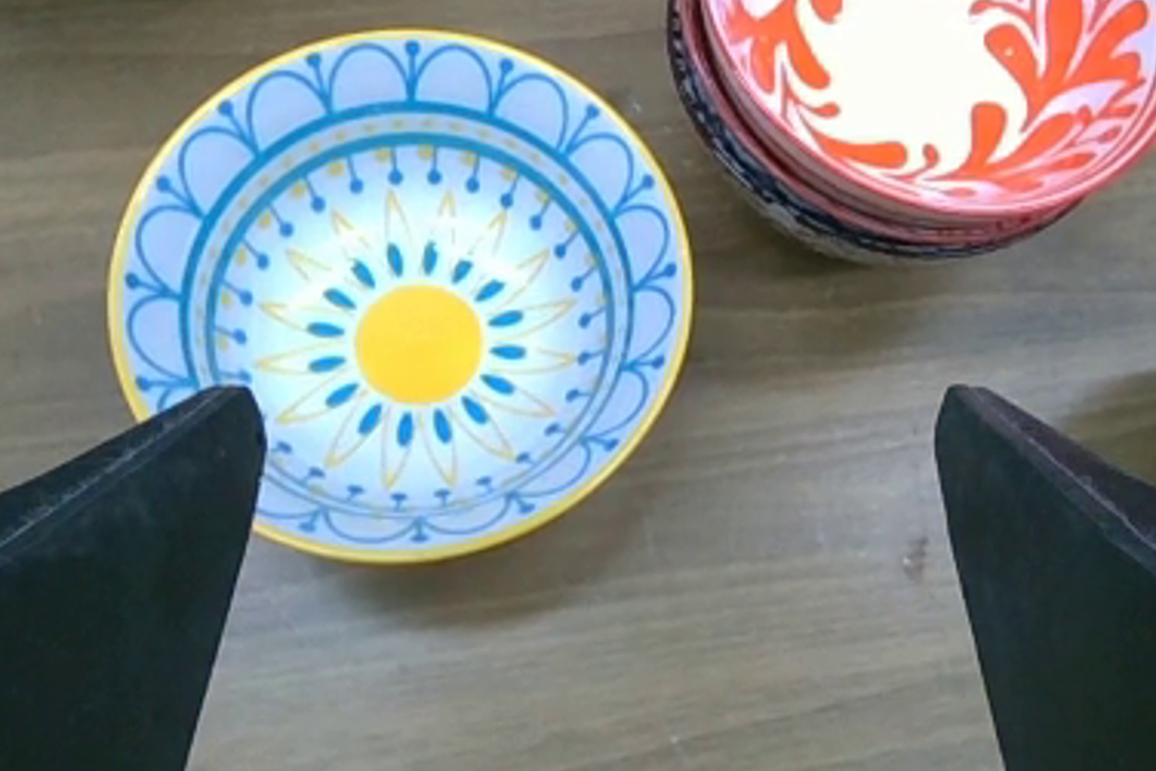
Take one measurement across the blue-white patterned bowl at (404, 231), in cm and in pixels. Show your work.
Physical span ≈ 12.0 cm
Edge pixels: (211, 106), (605, 481)
Span in the image = √((605 - 211)² + (481 - 106)²) = 544 px
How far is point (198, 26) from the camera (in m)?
0.35
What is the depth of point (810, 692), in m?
0.30
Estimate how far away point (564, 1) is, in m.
0.36
